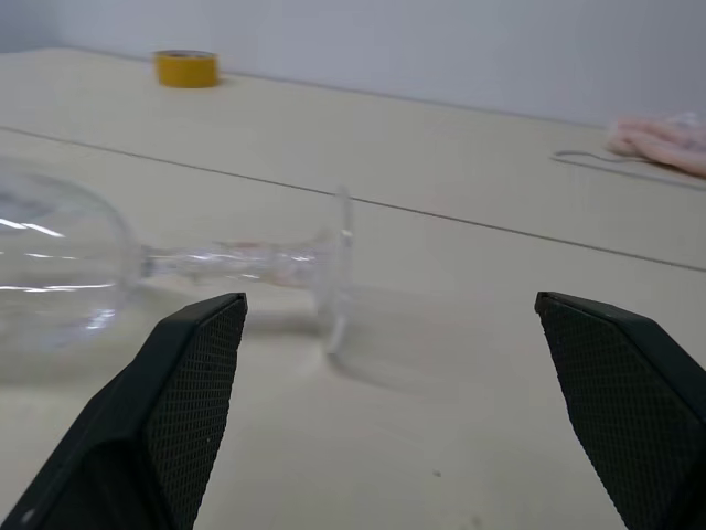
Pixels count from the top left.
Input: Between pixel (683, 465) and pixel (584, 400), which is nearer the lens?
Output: pixel (683, 465)
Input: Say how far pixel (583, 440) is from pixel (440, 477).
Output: around 6.5 cm
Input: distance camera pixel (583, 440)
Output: around 8.3 cm
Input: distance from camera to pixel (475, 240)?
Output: around 31.0 cm
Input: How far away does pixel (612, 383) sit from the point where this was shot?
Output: around 7.4 cm
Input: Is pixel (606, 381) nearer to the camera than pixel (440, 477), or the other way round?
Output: pixel (606, 381)
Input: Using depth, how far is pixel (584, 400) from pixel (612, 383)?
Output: around 1.1 cm
